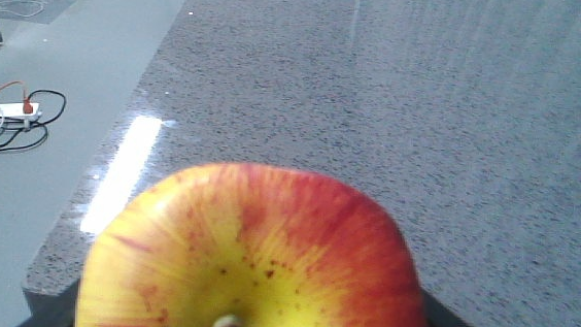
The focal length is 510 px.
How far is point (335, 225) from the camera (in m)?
0.09
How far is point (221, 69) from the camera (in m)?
0.55
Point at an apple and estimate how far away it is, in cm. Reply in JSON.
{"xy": [249, 301], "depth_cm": 8.8}
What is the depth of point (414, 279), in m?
0.09
